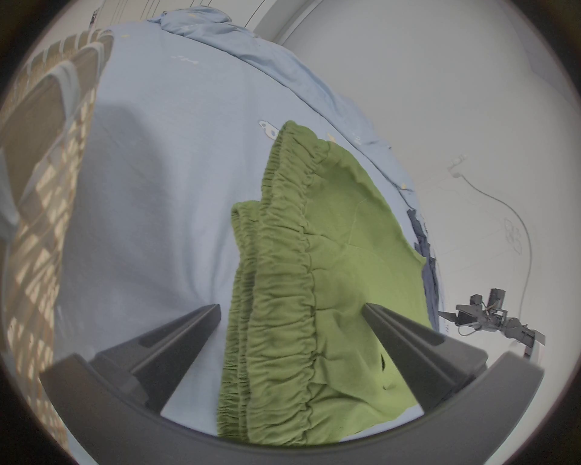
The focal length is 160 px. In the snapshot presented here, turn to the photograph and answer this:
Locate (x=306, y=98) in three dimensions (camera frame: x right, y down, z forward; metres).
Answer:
(0.045, -0.362, 0.341)

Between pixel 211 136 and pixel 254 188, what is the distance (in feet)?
0.210

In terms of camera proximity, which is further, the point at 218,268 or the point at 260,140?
the point at 260,140

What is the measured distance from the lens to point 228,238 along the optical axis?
0.096 m

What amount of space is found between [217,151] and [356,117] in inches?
21.01

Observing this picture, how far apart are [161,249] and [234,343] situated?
6.4cm

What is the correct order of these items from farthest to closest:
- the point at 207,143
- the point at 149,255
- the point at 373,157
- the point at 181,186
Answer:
the point at 373,157
the point at 207,143
the point at 181,186
the point at 149,255

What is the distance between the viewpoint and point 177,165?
90 millimetres

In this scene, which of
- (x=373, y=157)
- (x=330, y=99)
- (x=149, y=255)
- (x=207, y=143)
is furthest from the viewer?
(x=373, y=157)

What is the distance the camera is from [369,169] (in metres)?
0.415

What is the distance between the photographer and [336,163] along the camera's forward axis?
110 mm

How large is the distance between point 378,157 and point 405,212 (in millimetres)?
267

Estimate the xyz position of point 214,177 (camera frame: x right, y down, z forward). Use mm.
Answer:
(-56, -41, 105)

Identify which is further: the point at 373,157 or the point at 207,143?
the point at 373,157

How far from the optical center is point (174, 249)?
0.073 metres

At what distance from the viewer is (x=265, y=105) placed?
202 millimetres

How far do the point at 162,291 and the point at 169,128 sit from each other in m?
0.125

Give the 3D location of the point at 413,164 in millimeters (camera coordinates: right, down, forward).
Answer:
(1156, -641, 1156)

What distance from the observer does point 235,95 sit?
0.542 ft

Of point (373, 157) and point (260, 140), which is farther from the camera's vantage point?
point (373, 157)

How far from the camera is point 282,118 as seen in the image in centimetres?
21.2

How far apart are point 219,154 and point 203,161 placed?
1.8 cm

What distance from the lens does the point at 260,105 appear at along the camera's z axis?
0.190m
